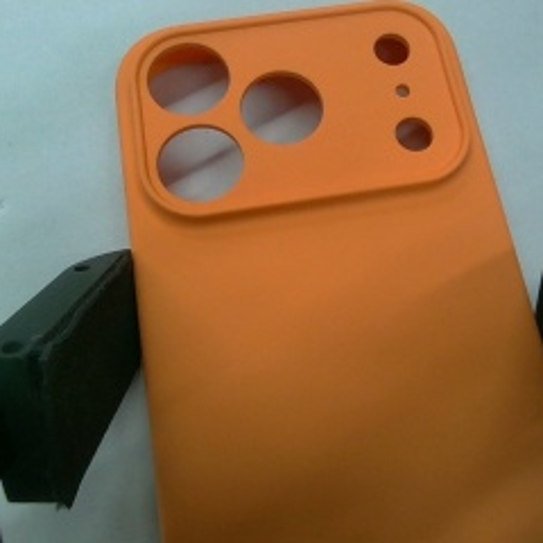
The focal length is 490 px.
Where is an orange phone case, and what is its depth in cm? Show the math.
Position in the image: (356, 412)
Edge pixels: (140, 307), (516, 267)
Size in the image = √((516 - 140)² + (307 - 267)²) = 378 px
Actual size ≈ 6.7 cm
Depth = focal length × actual size / size in the image = 490 × 6.7 / 378 = 8.7 cm
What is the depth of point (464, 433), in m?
0.082
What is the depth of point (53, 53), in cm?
11.8
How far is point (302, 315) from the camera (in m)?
0.085
